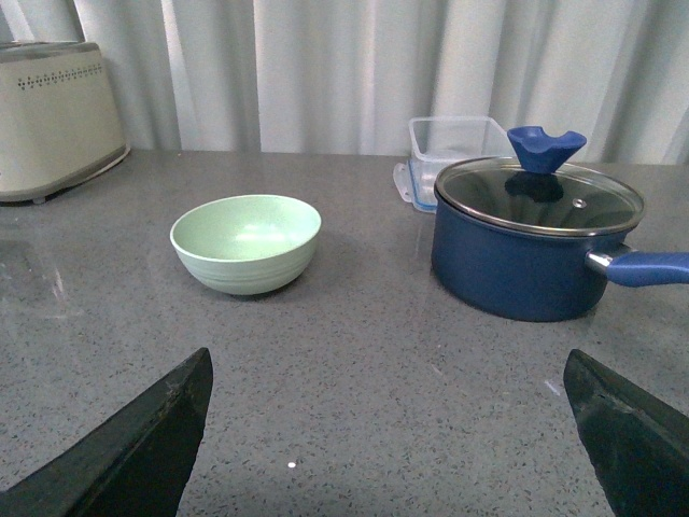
(1) The spot at pixel (347, 44) and the spot at pixel (605, 187): which one is nearer to the camera?
[a] the spot at pixel (605, 187) [b] the spot at pixel (347, 44)
Solution: a
(2) Could you figure out which of the spot at pixel (528, 271) and the spot at pixel (76, 226) is farther away?
[a] the spot at pixel (76, 226) [b] the spot at pixel (528, 271)
Solution: a
(3) Estimate the distance between the camera and the spot at pixel (481, 475).
[a] 5.1 cm [b] 24.2 cm [c] 11.1 cm
Solution: b
(4) What is the distance between the camera and the spot at pixel (322, 209)?
[a] 37.0 cm [b] 56.4 cm
Solution: b
